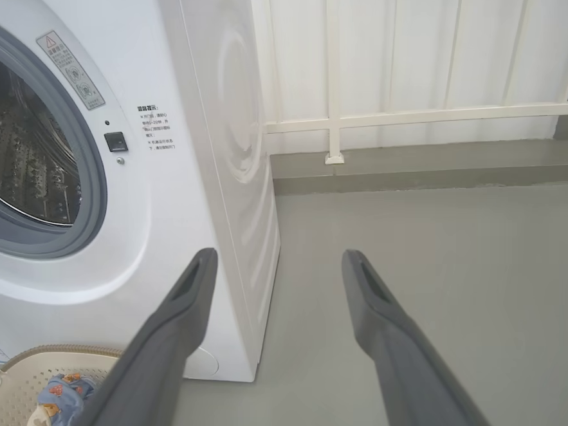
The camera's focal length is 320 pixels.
Of pixel x=113, y=24 and pixel x=292, y=254, which has the smaller depth?
Answer: Pixel x=113, y=24
How far does pixel x=154, y=173 lie from the point of view of this shot?
Answer: 35.9 cm
Please tell me the depth of pixel x=282, y=6 as seen from the camera.
Answer: 111.3 cm
What depth does the camera see pixel x=280, y=210 at?
Answer: 115.7 cm
what is distance of pixel x=529, y=168 to the camera
Answer: 111.5 cm
From the camera, how far is pixel x=341, y=44?
Answer: 115.7 cm
